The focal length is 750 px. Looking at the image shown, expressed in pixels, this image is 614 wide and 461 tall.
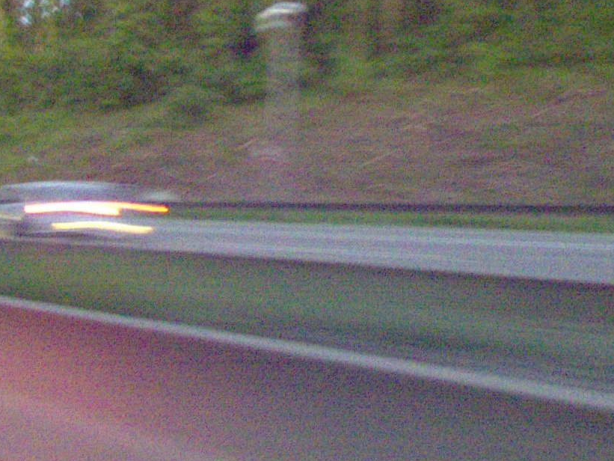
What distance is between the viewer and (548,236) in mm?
19072

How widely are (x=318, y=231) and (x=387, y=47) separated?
33.6 metres

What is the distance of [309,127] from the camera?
49.3m

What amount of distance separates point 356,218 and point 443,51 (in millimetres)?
34539

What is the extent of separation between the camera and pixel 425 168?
3805 centimetres

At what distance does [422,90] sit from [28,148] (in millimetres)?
35581

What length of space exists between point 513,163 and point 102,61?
43083 mm

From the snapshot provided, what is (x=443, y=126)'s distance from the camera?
4224 cm

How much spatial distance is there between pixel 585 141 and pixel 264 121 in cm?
2407

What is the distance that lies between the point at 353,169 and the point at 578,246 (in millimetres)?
24400

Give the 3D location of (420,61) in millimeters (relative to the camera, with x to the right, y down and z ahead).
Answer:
(7956, -11629, 53205)

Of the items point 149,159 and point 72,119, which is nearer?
point 149,159

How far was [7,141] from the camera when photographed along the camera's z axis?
70390 millimetres

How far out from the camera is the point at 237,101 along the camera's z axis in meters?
59.4

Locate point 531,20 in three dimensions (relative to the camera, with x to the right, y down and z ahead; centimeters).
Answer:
(1409, -1293, 4803)

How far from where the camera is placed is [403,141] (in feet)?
138

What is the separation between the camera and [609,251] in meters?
14.7

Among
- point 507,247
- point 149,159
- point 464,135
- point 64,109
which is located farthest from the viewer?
point 64,109

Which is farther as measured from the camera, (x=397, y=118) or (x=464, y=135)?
(x=397, y=118)

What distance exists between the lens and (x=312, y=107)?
5345 centimetres

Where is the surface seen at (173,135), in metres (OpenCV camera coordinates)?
(-10.45, -7.20, 57.09)

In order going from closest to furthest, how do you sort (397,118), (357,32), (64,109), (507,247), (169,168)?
(507,247) → (397,118) → (169,168) → (357,32) → (64,109)

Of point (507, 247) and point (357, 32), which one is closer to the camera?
point (507, 247)
